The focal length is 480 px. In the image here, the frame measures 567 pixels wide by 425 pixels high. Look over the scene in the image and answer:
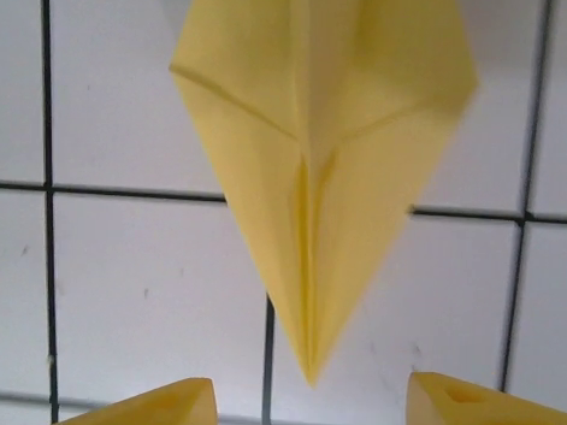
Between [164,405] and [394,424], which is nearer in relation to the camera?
[164,405]

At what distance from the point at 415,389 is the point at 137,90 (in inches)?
6.49

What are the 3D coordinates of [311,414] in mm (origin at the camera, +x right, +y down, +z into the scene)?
(12, 89, 207)

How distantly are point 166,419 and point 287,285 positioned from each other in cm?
11.6

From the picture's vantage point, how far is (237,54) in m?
0.176

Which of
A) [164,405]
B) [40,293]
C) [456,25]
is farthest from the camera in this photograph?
[40,293]

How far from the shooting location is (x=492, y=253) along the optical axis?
0.189 metres

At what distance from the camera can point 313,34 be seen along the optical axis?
16.6 cm

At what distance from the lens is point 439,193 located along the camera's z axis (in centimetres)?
18.9

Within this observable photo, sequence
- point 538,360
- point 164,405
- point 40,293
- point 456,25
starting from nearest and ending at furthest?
1. point 164,405
2. point 456,25
3. point 538,360
4. point 40,293

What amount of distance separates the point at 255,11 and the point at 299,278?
0.329ft

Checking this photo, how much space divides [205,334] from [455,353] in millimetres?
108

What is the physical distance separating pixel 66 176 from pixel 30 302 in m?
0.061

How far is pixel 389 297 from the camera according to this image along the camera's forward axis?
19.6cm

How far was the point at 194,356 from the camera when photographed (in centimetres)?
21.0

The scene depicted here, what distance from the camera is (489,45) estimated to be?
0.592ft

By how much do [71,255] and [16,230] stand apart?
2.8cm

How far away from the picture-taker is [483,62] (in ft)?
0.595

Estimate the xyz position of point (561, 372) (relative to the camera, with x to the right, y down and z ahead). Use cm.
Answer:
(11.6, 6.7, 19.1)

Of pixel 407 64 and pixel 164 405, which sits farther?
pixel 407 64

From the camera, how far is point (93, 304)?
213 mm

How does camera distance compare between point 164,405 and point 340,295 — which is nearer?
point 164,405

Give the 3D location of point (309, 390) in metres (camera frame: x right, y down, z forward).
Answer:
(0.012, 0.078, 0.205)
